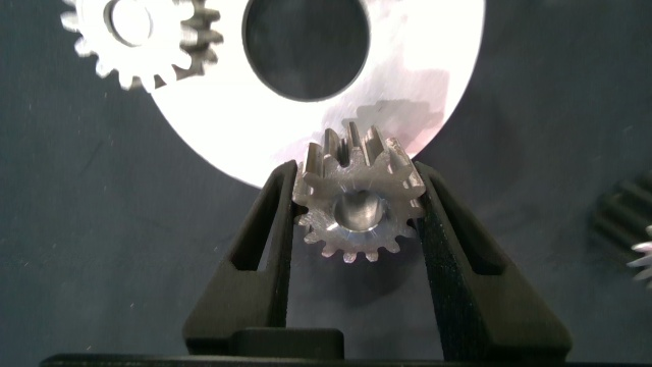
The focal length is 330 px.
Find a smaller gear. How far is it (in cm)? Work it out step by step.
Location: (356, 208)
Opposite edges: (297, 177), (423, 211)
Size in pixels = sqrt((423 - 297)**2 + (211 - 177)**2) = 131 px
Physical size ~ 4.1 cm
Depth = focal length * physical size / size in pixels = 330 * 4.1 / 131 = 10.3 cm
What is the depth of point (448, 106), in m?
0.143
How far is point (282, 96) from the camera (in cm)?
14.3
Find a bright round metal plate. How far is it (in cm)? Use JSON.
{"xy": [409, 92], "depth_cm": 14.1}
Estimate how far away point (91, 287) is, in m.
0.190
